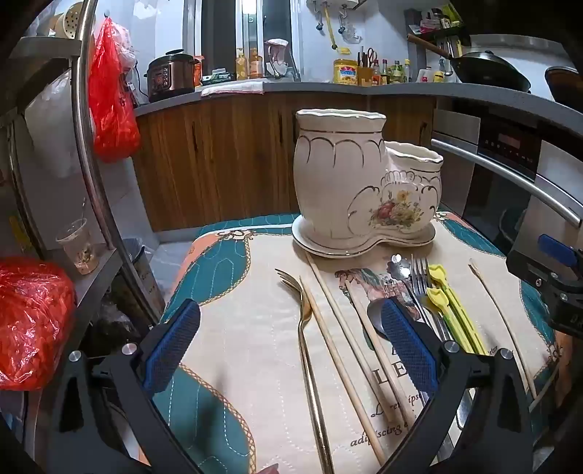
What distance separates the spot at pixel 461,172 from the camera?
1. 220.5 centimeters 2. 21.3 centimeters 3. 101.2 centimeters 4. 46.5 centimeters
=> 4
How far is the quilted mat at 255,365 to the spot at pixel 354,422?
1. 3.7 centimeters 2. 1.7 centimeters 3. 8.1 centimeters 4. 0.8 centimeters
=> 3
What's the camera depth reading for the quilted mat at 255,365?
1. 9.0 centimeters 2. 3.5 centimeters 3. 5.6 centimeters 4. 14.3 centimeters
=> 4
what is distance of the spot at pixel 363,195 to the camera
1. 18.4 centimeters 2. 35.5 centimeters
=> 1
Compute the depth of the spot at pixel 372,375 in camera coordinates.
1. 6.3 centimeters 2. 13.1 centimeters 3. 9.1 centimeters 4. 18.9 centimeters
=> 2
